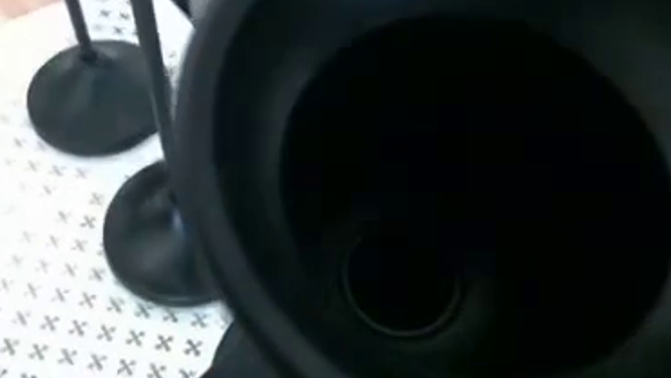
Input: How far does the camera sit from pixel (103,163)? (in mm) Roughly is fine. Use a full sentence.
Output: Pixel (103,163) is at a depth of 259 millimetres.
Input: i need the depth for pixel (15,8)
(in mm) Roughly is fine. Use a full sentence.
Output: The z-distance from the camera to pixel (15,8) is 512 millimetres.
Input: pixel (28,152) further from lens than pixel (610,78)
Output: yes
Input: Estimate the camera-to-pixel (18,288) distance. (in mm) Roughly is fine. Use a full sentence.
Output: Pixel (18,288) lies at roughly 225 millimetres from the camera.
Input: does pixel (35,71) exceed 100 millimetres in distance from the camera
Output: yes
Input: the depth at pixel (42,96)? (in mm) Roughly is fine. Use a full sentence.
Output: The camera sees pixel (42,96) at a depth of 264 millimetres.
